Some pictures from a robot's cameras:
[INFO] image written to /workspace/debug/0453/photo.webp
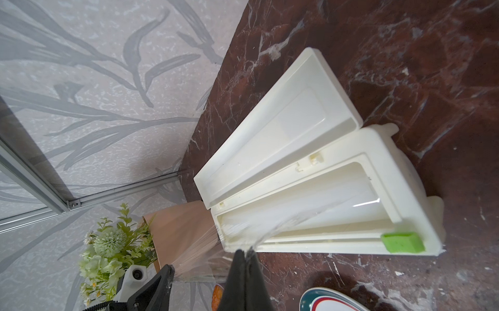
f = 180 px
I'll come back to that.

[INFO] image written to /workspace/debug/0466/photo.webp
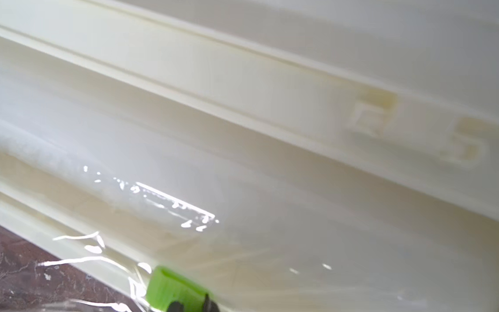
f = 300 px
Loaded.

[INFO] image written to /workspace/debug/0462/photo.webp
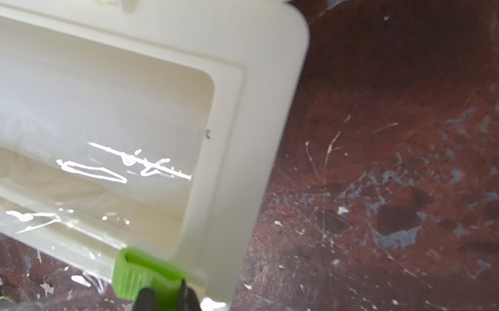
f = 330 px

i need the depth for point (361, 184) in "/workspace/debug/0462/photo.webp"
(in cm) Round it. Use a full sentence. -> The range from the camera to point (361, 184) in "/workspace/debug/0462/photo.webp" is 18 cm.
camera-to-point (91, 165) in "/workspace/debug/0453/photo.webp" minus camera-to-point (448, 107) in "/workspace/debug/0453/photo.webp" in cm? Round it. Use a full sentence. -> Taking point (448, 107) in "/workspace/debug/0453/photo.webp" as the reference, point (91, 165) in "/workspace/debug/0453/photo.webp" is farther away by 34 cm.
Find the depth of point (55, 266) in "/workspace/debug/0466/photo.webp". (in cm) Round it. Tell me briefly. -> Point (55, 266) in "/workspace/debug/0466/photo.webp" is at a depth of 20 cm.
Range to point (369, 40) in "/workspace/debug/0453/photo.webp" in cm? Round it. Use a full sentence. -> In camera coordinates, point (369, 40) in "/workspace/debug/0453/photo.webp" has a depth of 19 cm.
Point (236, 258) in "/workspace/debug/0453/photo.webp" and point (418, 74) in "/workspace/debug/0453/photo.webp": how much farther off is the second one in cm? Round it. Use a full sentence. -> Relative to the camera, point (418, 74) in "/workspace/debug/0453/photo.webp" is deeper than point (236, 258) in "/workspace/debug/0453/photo.webp" by 8 cm.
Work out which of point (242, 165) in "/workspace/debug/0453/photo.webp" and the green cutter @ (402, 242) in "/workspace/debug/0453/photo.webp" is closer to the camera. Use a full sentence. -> Of point (242, 165) in "/workspace/debug/0453/photo.webp" and the green cutter @ (402, 242) in "/workspace/debug/0453/photo.webp", nearest the camera position is the green cutter @ (402, 242) in "/workspace/debug/0453/photo.webp".
